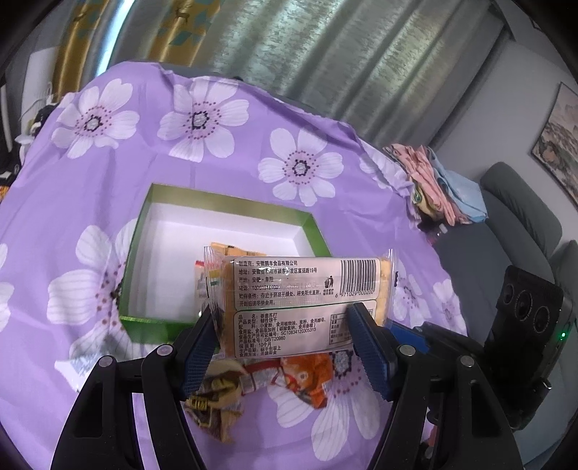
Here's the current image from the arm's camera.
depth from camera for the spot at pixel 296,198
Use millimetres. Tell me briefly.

Close to 546 mm.

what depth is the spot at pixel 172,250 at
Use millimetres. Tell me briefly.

287 mm or so.

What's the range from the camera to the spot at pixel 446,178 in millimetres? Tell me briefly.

Maybe 685 mm.

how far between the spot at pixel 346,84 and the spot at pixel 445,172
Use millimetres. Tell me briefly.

Around 602 mm.

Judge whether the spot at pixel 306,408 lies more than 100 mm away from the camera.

Yes.

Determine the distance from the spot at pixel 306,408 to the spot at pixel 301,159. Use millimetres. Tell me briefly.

roughly 560 mm

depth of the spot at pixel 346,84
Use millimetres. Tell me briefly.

Roughly 814 mm.

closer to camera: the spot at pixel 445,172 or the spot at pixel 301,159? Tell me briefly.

Closer: the spot at pixel 301,159

